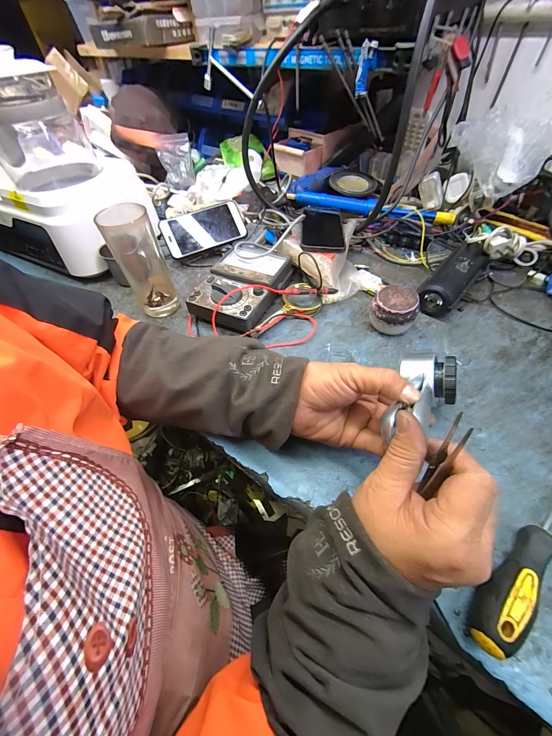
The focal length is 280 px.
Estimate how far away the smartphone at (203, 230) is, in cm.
54.6
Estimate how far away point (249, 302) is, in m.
0.442
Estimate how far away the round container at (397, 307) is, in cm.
41.0
